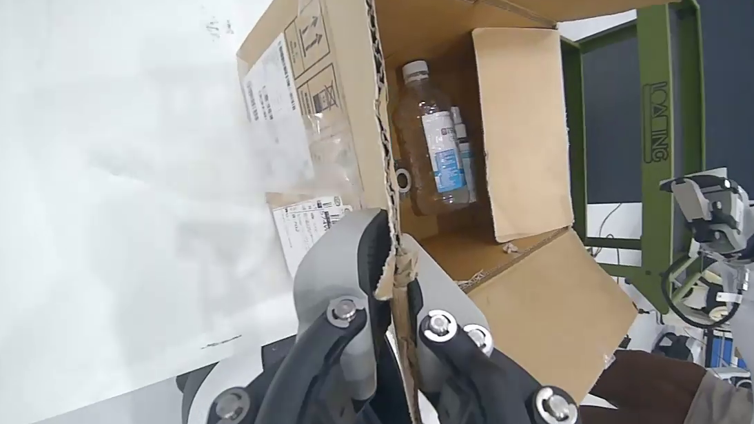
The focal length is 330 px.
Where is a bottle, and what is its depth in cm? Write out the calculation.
Position in the image: (422, 118)
Endpoints: (399, 143), (454, 131)
Size in the image = √((454 − 399)² + (143 − 131)²) = 56 px
Physical size ≈ 6.3 cm
Depth = focal length × physical size ÷ size in the image = 330 × 6.3 ÷ 56 = 37.1 cm
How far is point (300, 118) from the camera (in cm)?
21.3
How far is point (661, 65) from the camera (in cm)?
61.2
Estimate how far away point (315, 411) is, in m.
0.071
